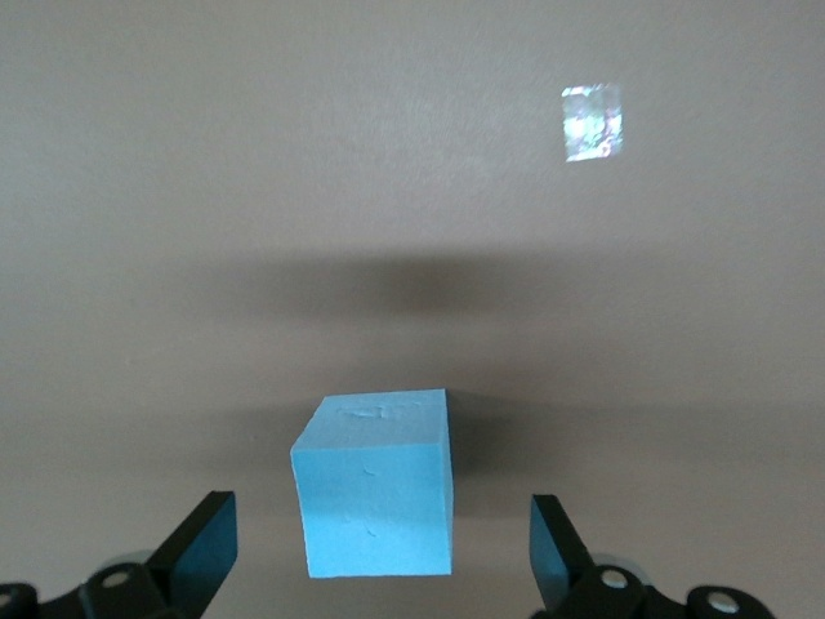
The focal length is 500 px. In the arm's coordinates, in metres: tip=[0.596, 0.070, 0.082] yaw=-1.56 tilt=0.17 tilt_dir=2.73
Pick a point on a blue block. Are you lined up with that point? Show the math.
Blue block: at (370, 454)
Spot straight below the gripper: (393, 466)
Error right in the image ≈ -0.008 m
Error up in the image ≈ 0.004 m
Image right, in the arm's axes = (cos(yaw), sin(yaw)) = (cos(-1.56), sin(-1.56)) = (0.011, -1.000)
Image up, in the arm's axes = (-sin(yaw), cos(yaw)) = (1.000, 0.011)
Move = error right × image right + error up × image up = -0.008 × (0.011, -1.000) + 0.004 × (1.000, 0.011) = (0.004, 0.008) m
Target = tip + move = (0.596, 0.070) + (0.004, 0.008) = (0.600, 0.078) m
Distance to move = √(0.004² + 0.008²) = 0.009 m
Lined up (within 0.02 m)? 0.009 < 0.02, so yes
